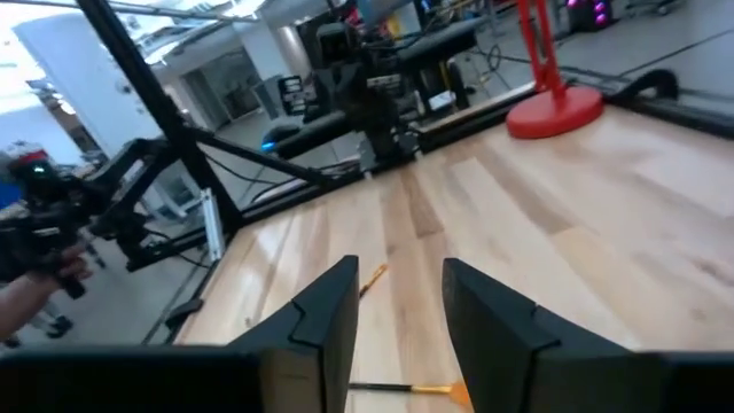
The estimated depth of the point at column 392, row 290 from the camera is 17 inches.
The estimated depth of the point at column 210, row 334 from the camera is 19 inches.
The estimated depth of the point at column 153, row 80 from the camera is 27 inches.
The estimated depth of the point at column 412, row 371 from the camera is 12 inches.
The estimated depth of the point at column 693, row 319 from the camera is 10 inches.
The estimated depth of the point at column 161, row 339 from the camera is 21 inches.
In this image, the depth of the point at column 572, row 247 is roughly 14 inches.
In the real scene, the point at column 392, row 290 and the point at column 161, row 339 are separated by 14 inches, point to point.
